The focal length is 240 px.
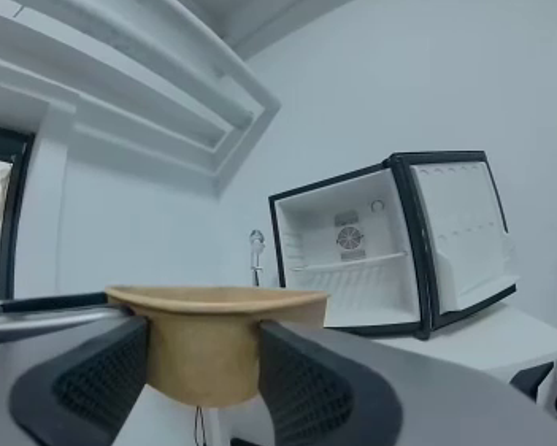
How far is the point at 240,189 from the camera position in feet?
4.467

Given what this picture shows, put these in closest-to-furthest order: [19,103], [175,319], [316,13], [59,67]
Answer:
[175,319]
[19,103]
[59,67]
[316,13]

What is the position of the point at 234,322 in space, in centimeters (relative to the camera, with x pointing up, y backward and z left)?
(-4.1, -9.3, 1.7)

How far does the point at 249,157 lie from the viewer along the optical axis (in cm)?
136.6

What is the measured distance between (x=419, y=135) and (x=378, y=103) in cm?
24.1

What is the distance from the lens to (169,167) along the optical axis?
1.140m

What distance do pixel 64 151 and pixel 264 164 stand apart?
3.216 feet

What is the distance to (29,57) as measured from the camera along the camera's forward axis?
0.502 m

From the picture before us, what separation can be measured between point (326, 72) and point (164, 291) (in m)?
1.408

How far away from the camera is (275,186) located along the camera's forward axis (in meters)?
1.259

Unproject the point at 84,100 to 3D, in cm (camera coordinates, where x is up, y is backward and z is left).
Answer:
(55.1, -74.8, 82.2)

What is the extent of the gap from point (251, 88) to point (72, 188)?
3.160ft

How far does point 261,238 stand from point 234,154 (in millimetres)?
682

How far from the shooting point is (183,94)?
3.940 ft

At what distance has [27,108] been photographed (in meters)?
0.529

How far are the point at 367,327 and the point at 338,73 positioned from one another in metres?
1.171

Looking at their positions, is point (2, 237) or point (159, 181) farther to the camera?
point (159, 181)

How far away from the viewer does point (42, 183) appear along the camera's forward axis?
533 mm

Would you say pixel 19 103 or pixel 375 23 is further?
pixel 375 23

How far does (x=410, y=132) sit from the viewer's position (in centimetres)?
99.4

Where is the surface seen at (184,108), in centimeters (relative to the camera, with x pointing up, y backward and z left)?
(64.0, -116.7, 49.2)

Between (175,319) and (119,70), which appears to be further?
(119,70)

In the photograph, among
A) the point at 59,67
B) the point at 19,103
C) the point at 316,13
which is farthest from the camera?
the point at 316,13
